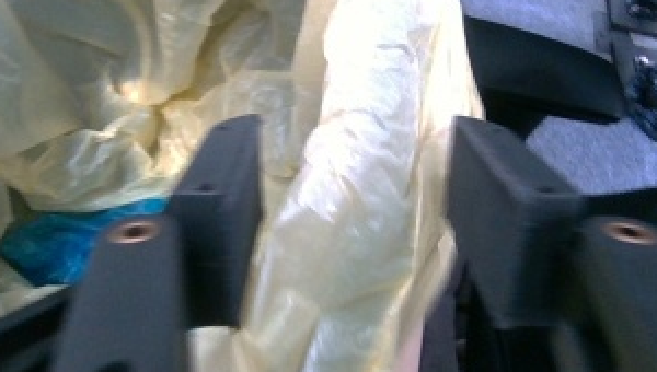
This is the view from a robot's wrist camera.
Guess how far the spot at pixel (99, 300) is from the lens. In metres, please.
=> ~0.061 m.
Given the spot at pixel (294, 303) and the spot at pixel (7, 66), return the one closer to the camera.
=> The spot at pixel (294, 303).
Need the closer of the spot at pixel (493, 248) and the spot at pixel (375, 147) to the camera.
=> The spot at pixel (493, 248).
closer to camera: the spot at pixel (395, 73) or the spot at pixel (561, 55)?
=> The spot at pixel (395, 73).
I need the actual distance from the spot at pixel (375, 147) to the spot at pixel (99, 300), not the on-screen one. In metres, please.
=> ~0.070 m.
